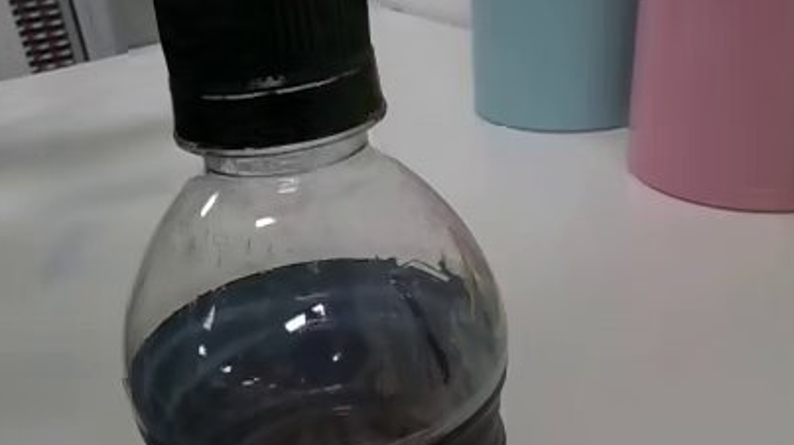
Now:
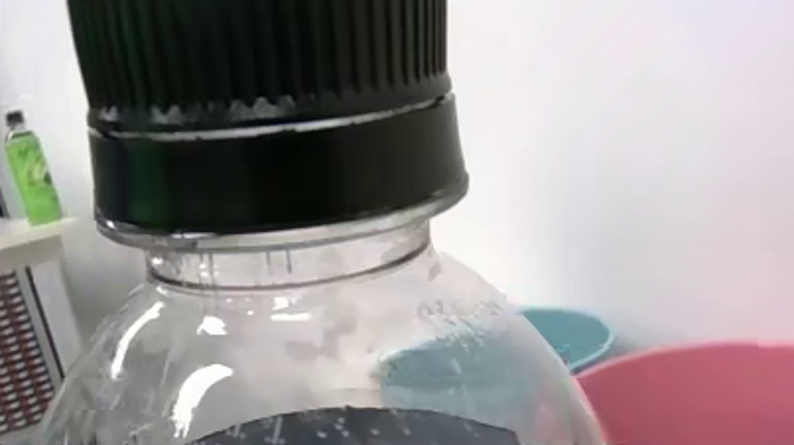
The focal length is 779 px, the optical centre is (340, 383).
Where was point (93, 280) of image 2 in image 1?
out of view
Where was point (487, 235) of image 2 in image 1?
out of view
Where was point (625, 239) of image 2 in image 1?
out of view
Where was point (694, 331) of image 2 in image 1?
out of view
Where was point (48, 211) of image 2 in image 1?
out of view
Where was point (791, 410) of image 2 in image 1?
out of view
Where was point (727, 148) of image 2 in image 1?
out of view
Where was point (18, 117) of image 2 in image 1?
out of view
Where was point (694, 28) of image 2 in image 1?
out of view
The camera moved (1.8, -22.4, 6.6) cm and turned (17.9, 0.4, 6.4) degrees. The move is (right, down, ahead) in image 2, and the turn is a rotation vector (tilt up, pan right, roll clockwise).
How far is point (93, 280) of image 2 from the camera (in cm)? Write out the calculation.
Same point in image 1: out of view, so can't triangulate
Estimated depth ≈ 216.1 cm
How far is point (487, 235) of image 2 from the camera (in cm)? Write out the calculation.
Same point in image 1: out of view, so can't triangulate
Estimated depth ≈ 63.7 cm
